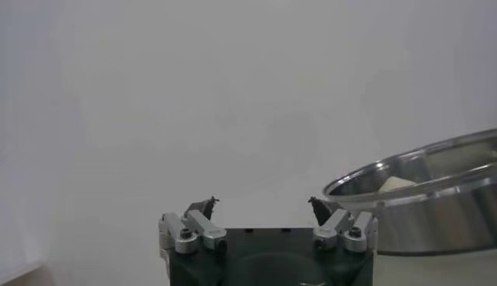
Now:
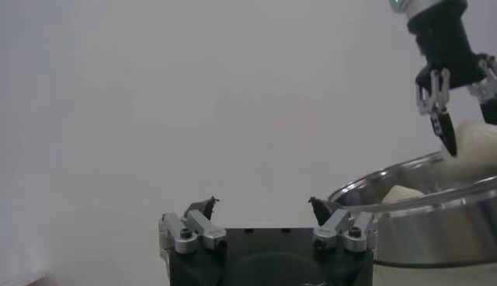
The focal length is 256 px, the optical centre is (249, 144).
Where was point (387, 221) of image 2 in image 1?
[382, 210]
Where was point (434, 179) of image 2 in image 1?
[429, 169]
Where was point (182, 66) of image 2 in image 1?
[178, 57]
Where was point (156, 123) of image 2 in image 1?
[152, 115]
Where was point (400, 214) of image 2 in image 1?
[394, 202]
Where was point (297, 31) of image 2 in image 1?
[294, 21]
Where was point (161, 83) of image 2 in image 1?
[157, 74]
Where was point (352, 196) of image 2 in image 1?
[348, 186]
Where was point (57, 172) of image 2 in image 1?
[53, 164]
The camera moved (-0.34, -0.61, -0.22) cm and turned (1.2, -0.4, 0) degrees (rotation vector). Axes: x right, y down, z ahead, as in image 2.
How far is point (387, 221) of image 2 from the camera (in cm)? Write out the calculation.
In image 1: (382, 210)
Lens distortion: small
With the camera's turn undone = (382, 210) rotated by (-1.2, 0.4, 0) degrees = (385, 216)
Shift in y = 216 - 221 = -5 px, too small to triangulate
Estimated depth ≈ 26.6 cm
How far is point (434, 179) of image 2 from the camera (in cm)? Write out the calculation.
In image 1: (429, 169)
Lens distortion: small
With the camera's turn undone = (429, 169) rotated by (-1.2, 0.4, 0) degrees = (432, 175)
Shift in y = 175 - 179 = -4 px, too small to triangulate
Estimated depth ≈ 44.6 cm
